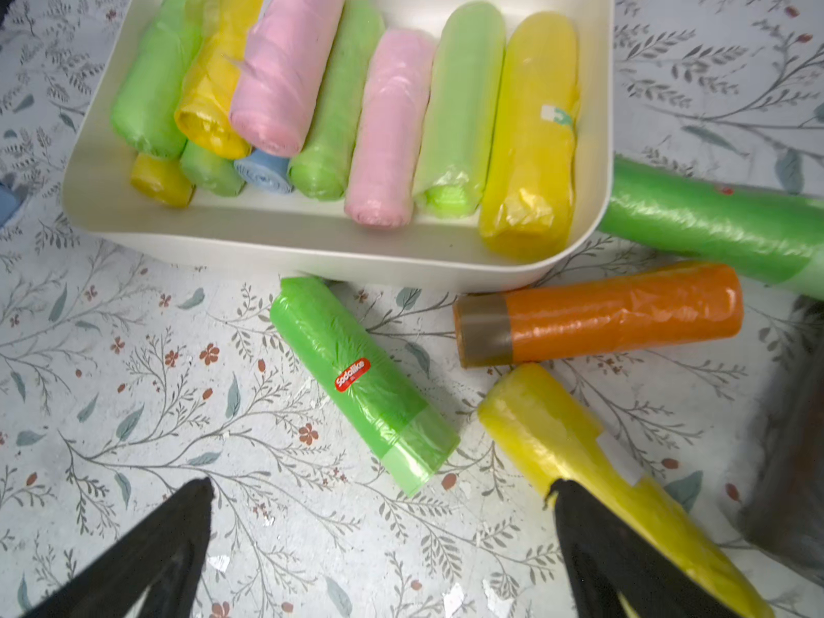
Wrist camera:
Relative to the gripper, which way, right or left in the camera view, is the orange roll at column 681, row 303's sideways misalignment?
right

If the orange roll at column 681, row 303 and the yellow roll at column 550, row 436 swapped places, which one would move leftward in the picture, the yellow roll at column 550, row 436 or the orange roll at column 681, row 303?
the orange roll

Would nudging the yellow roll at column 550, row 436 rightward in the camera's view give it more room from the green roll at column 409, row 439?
yes

